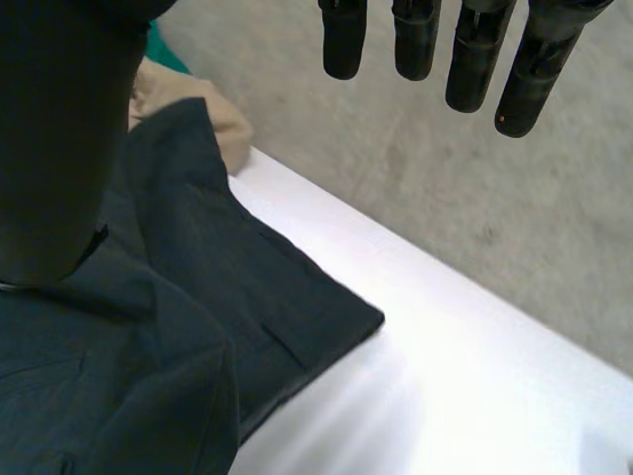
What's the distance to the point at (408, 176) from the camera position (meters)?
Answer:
0.706
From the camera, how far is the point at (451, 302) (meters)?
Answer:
0.576
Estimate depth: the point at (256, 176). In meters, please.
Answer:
0.701
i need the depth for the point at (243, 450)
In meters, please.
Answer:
0.269
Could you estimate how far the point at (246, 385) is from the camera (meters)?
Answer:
0.308
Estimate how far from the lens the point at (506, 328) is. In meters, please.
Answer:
0.574
